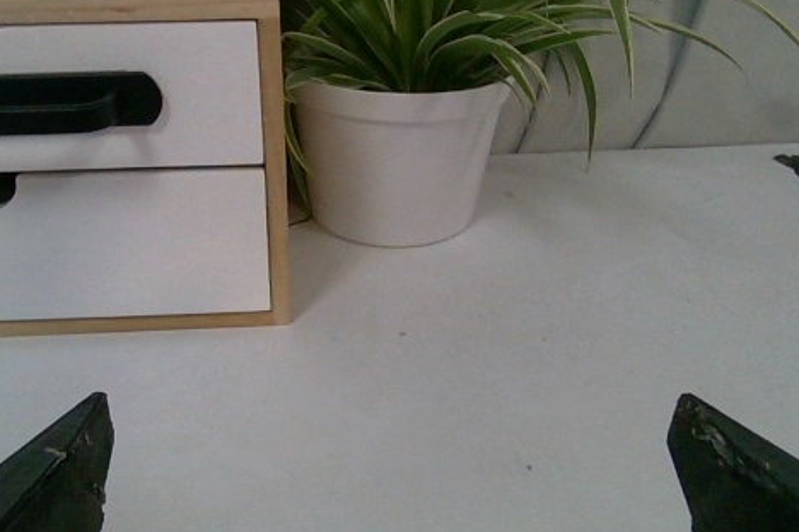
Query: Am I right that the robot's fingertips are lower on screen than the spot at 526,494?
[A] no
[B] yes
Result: A
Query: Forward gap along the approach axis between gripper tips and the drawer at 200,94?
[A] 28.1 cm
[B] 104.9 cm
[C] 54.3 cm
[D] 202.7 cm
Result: A
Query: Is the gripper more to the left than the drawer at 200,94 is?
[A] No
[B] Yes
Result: A
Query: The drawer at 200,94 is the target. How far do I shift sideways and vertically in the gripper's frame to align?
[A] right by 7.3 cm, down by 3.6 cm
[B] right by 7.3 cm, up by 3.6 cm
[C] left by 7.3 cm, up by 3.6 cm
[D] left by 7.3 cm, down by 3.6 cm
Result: D
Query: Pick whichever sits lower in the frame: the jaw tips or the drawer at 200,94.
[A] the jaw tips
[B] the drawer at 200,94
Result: A
